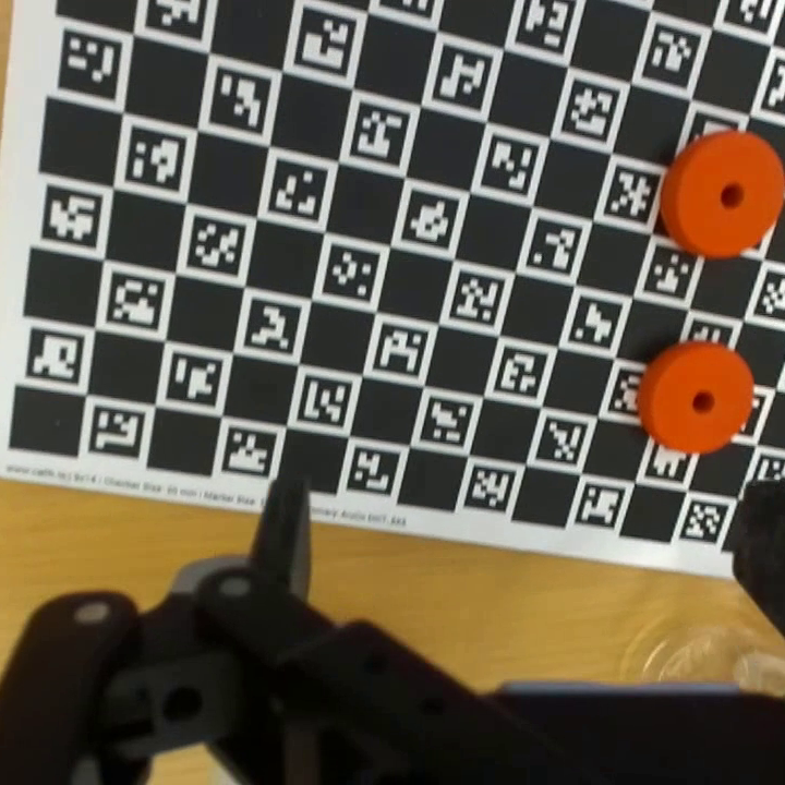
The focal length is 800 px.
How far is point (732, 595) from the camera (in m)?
0.297
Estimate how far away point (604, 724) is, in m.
0.090
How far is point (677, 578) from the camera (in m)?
0.292
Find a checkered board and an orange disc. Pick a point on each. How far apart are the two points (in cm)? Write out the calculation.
Checkered board: pixel (346, 285), depth ~ 24.0 cm
Orange disc: pixel (724, 181), depth ~ 23.7 cm
Gap in the image plane ~ 11.6 cm
Depth gap = 24.0 - 23.7 = 0.3 cm
Total distance = sqrt(gap in the image plane**2 + depth gap**2) = sqrt(11.6**2 + 0.3**2) = 11.6 cm
